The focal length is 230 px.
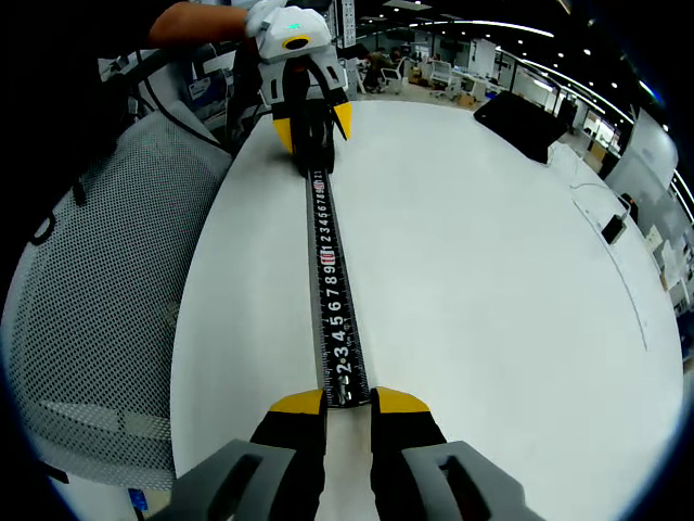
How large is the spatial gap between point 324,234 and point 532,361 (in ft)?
0.655

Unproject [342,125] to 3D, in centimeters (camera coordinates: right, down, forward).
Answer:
(-0.9, -18.2, 23.5)

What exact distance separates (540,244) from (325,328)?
0.243m

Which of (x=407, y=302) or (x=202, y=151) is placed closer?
(x=407, y=302)

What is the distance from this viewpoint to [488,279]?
168 mm

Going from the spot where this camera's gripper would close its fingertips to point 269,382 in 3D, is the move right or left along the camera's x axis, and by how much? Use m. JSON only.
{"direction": "left", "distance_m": 0.056}

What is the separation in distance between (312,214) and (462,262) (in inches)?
5.41

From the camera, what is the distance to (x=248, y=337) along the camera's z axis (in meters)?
0.147

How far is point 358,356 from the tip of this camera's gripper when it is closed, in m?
0.015

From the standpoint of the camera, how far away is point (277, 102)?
0.209 metres

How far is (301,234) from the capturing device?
197 mm

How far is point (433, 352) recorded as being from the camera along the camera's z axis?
0.139m

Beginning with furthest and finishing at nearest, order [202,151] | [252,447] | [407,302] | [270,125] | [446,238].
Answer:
[270,125] > [202,151] > [446,238] > [407,302] > [252,447]

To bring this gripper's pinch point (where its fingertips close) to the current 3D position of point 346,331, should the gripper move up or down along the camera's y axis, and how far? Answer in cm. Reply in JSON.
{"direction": "up", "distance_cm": 2.7}

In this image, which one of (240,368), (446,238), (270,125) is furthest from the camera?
(270,125)

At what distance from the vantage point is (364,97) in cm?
257.2

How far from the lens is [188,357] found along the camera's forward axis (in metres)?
0.135

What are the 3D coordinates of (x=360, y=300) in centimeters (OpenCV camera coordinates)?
(0.8, 1.7, 16.1)

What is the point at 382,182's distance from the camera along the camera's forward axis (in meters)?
0.238

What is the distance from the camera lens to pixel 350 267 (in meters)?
0.177

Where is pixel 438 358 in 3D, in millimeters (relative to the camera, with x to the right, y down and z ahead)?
(58, 55, 136)

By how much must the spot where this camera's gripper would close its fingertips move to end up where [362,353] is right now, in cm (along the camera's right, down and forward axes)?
(0.4, -1.2, 1.5)

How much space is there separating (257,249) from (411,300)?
135mm

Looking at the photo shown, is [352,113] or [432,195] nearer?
[432,195]

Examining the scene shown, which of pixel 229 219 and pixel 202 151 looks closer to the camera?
pixel 229 219

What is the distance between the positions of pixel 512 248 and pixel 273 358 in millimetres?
232

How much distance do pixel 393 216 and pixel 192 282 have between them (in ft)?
0.641
